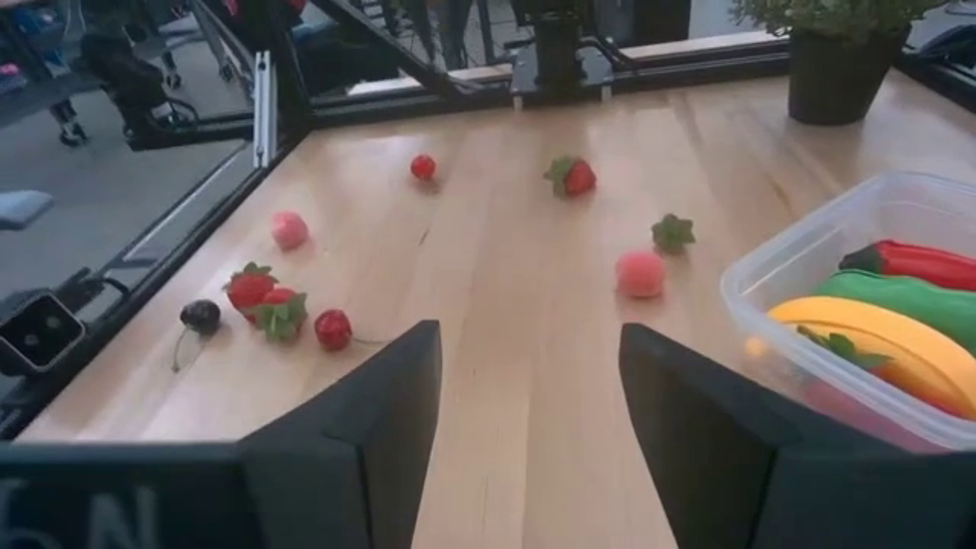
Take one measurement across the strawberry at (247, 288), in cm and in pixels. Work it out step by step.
Physical span: about 3.5 cm
Edges: (236, 309), (260, 266)
Apparent span = sqrt((260 - 236)^2 + (309 - 266)^2) = 49 px
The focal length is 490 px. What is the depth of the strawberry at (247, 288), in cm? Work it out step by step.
Depth = focal length * physical span / apparent span = 490 * 3.5 / 49 = 35.0 cm
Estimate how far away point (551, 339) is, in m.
0.307
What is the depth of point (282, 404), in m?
0.299
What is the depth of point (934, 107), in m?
0.460
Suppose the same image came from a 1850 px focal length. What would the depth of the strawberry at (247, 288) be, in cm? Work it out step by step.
Depth = focal length * physical span / apparent span = 1850 * 3.5 / 49 = 132.1 cm
